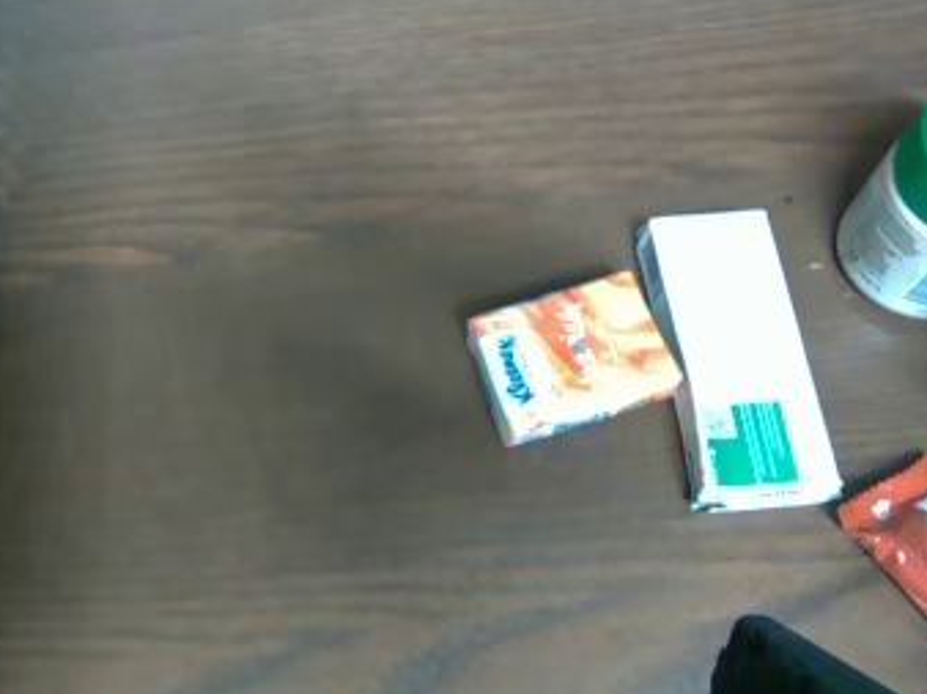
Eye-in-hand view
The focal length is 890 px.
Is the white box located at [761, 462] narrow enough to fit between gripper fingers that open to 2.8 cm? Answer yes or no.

No.

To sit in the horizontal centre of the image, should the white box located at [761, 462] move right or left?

Left.

